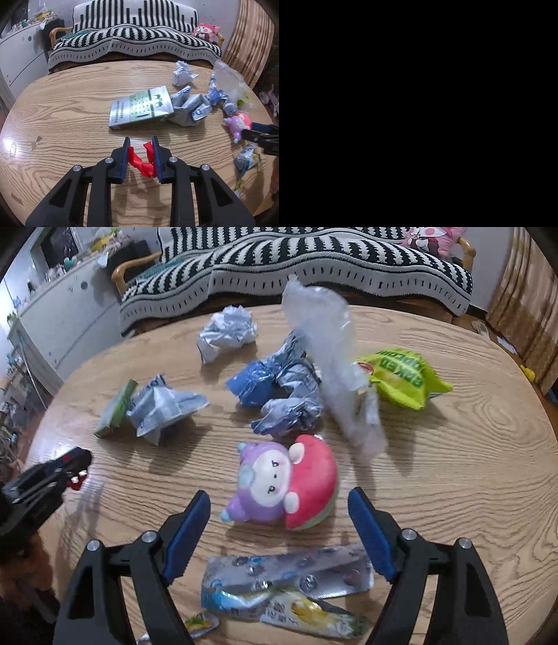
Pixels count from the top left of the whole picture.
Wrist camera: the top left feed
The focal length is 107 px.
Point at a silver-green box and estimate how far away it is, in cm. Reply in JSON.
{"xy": [141, 106], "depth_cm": 16.4}
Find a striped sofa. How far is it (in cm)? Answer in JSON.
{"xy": [132, 40], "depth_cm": 63.1}
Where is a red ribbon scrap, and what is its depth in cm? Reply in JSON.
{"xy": [142, 165], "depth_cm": 9.4}
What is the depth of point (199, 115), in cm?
15.0
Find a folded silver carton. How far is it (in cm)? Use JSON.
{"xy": [190, 109], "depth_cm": 15.5}
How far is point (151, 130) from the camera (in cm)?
17.3
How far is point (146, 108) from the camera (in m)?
0.158
